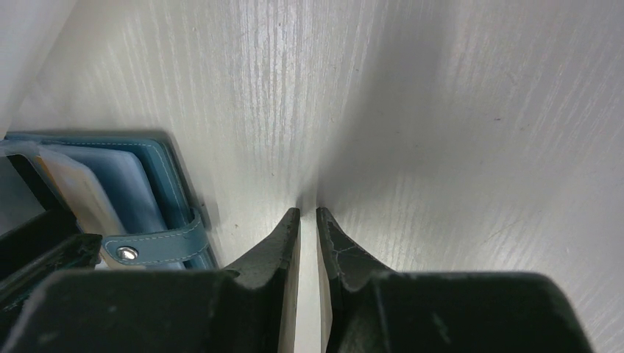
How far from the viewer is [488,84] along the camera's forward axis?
104 millimetres

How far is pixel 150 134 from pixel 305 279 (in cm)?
11.1

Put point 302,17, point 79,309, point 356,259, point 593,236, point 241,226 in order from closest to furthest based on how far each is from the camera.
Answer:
1. point 79,309
2. point 356,259
3. point 302,17
4. point 593,236
5. point 241,226

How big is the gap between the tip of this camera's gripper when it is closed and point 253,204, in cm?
2.8

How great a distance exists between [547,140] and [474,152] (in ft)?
0.076

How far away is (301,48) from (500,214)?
0.338ft

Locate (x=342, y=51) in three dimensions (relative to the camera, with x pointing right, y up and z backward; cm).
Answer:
(1.1, 4.3, -10.8)

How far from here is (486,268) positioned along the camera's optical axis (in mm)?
148

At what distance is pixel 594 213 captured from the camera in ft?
0.397

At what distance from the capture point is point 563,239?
0.130 metres

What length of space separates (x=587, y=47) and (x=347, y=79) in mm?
71

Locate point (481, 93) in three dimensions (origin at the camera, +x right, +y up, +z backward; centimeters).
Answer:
(5.7, 2.8, -10.6)

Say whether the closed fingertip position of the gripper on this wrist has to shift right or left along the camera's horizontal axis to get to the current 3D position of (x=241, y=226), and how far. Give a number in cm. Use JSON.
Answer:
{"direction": "left", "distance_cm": 3.5}

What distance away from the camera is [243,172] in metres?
0.147

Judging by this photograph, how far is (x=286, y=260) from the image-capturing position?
3.41 inches

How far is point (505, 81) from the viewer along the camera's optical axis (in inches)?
4.04

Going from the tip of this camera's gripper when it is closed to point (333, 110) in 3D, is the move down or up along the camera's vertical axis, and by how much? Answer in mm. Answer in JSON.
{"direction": "up", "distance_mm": 42}

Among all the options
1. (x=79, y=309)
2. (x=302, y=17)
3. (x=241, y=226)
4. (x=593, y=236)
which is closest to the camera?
(x=79, y=309)

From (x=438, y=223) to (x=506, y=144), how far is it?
4.3 cm

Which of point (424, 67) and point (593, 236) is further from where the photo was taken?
point (593, 236)

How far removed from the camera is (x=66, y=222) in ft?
0.579

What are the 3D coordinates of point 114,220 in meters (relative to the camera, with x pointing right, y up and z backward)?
(-0.099, -0.022, -0.160)

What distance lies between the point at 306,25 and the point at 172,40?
52 mm

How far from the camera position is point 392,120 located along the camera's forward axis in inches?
4.65

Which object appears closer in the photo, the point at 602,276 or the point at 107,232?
the point at 602,276

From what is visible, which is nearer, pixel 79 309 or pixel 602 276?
pixel 79 309

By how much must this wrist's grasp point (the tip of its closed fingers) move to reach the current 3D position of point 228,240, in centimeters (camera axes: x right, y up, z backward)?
(-4.4, -1.8, -2.7)
